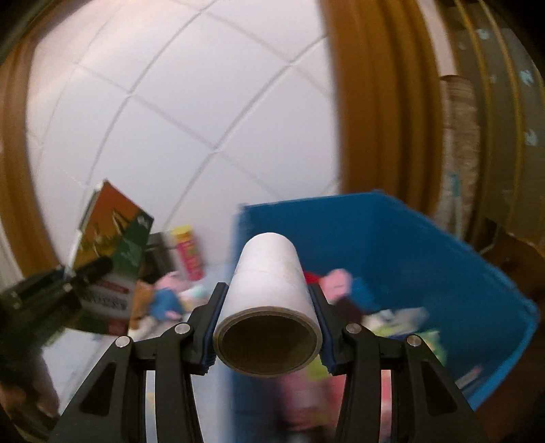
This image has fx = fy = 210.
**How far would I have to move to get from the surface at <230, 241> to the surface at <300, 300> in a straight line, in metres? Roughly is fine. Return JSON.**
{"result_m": 0.77}

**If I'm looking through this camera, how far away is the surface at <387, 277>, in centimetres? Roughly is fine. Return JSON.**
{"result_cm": 51}

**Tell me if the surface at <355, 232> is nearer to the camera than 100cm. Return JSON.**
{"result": true}

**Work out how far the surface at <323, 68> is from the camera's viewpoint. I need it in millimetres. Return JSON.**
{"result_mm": 579}

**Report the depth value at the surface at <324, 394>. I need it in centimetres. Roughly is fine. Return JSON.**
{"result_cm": 21}

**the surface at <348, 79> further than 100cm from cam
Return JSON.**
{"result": false}

